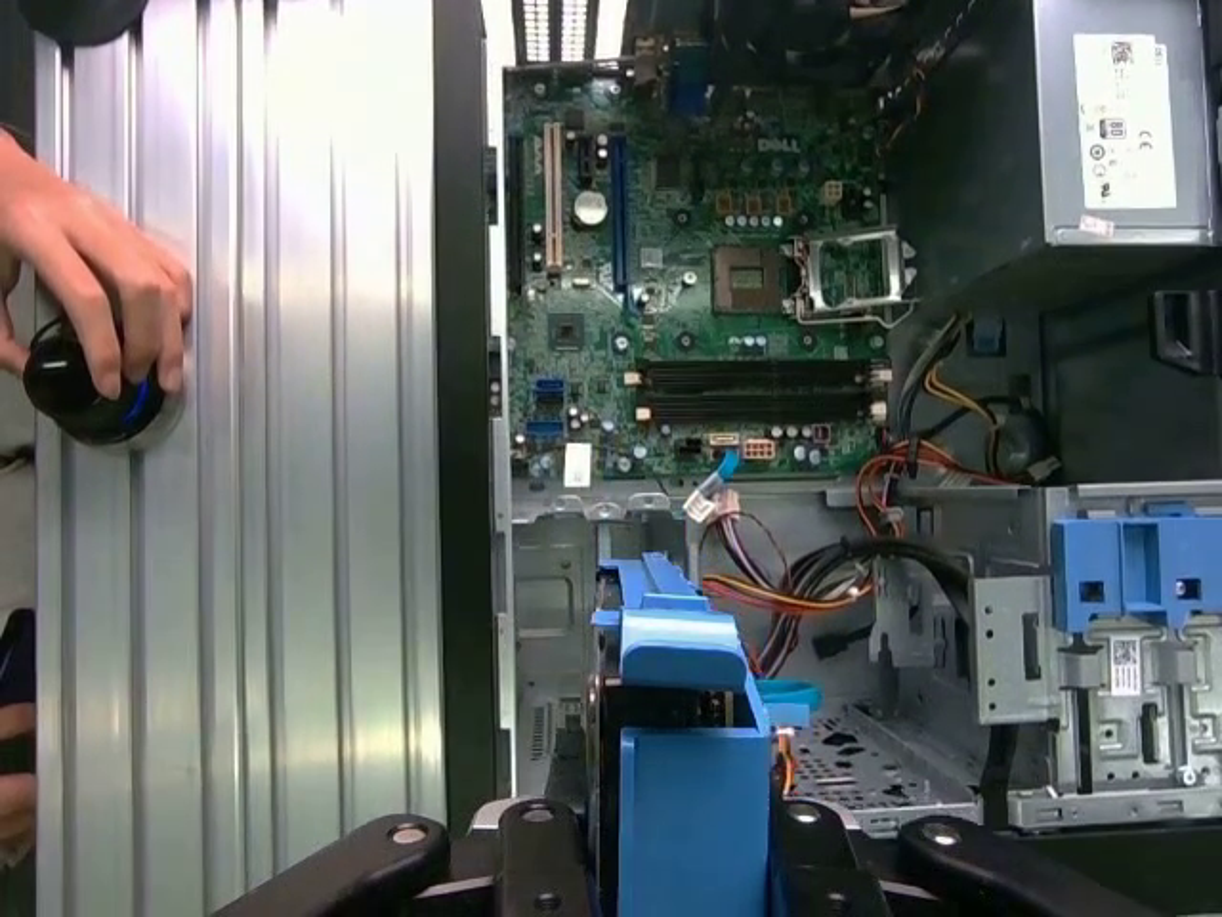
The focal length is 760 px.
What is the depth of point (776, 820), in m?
0.110
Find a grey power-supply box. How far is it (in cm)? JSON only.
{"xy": [1054, 170], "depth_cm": 32.5}
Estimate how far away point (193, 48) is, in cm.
45.4
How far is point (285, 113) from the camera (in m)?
0.457
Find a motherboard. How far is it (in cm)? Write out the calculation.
Position in the image: (694, 234)
Endpoints: (701, 86), (701, 470)
Size in the image = 470 - 86 = 384 px
Physical size: about 23.0 cm
Distance from the camera = focal length * physical size / size in the image = 760 * 23.0 / 384 = 45.5 cm
